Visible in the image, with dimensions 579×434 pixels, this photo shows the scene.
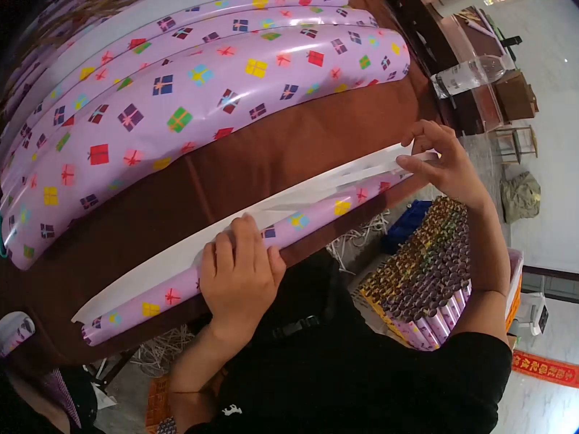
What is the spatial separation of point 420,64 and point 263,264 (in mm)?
540

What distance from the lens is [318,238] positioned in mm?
292

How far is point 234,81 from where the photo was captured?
191mm

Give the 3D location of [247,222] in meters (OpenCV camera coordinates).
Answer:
(-0.044, 0.005, 0.236)

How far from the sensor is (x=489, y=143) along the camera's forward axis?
1.93 metres

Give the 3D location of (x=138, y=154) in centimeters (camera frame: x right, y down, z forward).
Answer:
(-15.0, -6.0, 17.6)

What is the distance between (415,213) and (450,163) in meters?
1.39

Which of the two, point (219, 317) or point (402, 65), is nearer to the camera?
point (219, 317)

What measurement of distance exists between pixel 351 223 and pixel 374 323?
0.85m

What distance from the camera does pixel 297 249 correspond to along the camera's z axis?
0.946 feet

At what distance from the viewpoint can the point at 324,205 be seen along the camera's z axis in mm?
267

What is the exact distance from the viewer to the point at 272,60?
19.9 centimetres

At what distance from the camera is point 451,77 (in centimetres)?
31.3

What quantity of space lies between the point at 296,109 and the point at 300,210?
13.5 cm

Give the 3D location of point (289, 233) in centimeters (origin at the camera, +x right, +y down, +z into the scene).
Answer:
(0.0, 1.8, 25.2)

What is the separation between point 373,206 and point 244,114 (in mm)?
227

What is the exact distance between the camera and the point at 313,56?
0.712 ft

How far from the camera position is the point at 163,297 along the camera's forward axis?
0.673ft

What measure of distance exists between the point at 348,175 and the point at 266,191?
0.332 feet
